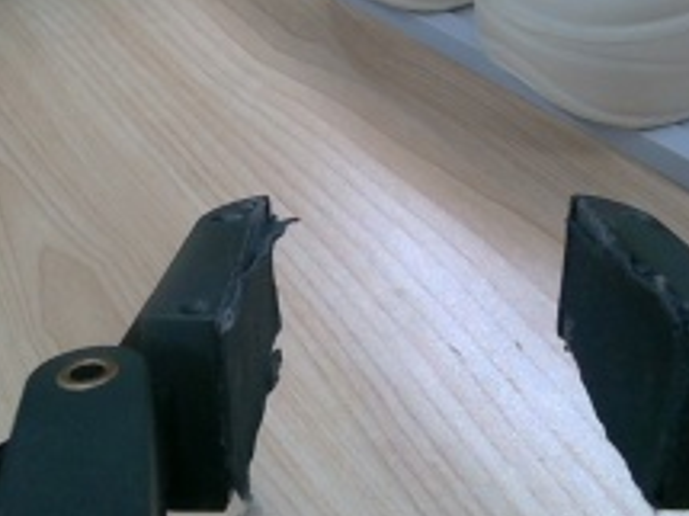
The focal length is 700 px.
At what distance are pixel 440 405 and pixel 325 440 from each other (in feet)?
0.107

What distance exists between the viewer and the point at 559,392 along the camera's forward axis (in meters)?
0.184

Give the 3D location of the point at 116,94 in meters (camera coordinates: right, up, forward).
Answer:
(-0.095, 0.068, 0.289)

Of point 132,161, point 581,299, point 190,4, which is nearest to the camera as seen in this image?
point 581,299

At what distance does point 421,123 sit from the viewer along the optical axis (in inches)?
9.57

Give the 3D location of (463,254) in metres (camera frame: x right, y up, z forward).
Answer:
(0.036, 0.001, 0.212)

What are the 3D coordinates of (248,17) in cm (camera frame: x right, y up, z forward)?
(-4.1, 10.4, 29.6)

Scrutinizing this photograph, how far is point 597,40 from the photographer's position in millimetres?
180

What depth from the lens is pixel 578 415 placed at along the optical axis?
0.590 ft

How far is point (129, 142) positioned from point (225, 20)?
0.234 ft

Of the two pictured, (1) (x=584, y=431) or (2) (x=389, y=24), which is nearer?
(1) (x=584, y=431)

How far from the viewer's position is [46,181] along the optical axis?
27.1cm

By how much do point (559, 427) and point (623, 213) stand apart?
0.099m

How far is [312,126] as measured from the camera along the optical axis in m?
0.254

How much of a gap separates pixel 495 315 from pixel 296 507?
0.075 m

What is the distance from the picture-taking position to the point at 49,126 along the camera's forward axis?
28.8cm

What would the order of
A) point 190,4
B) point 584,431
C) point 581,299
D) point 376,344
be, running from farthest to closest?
point 190,4 → point 376,344 → point 584,431 → point 581,299

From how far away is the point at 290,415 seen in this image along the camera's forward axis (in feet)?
0.651

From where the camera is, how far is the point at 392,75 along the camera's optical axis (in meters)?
0.258

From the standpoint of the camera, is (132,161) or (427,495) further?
(132,161)

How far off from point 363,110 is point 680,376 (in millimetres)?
194

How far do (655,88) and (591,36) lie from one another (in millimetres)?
26
